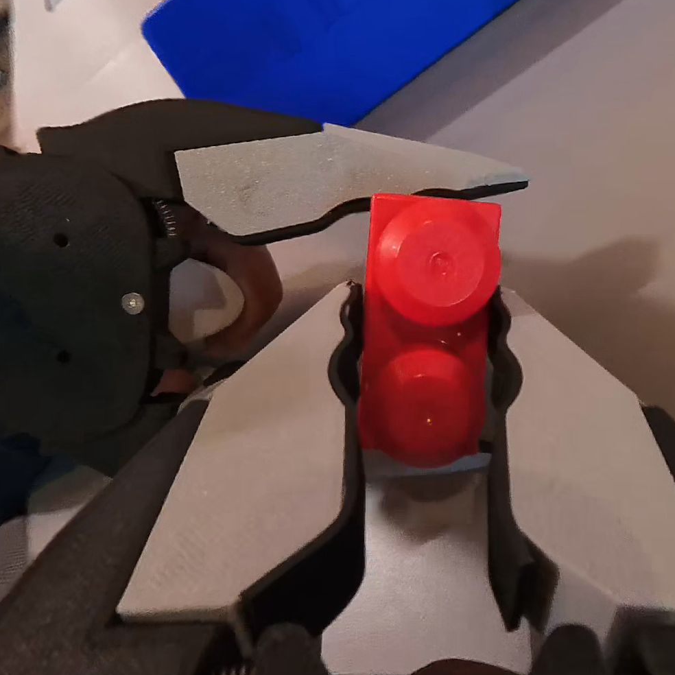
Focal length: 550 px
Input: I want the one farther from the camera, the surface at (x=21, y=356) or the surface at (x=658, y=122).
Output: the surface at (x=658, y=122)
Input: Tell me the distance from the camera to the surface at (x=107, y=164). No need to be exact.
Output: about 6 inches
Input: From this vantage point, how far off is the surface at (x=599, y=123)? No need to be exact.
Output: about 8 inches
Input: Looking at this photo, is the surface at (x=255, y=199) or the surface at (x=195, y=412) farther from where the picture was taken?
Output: the surface at (x=255, y=199)
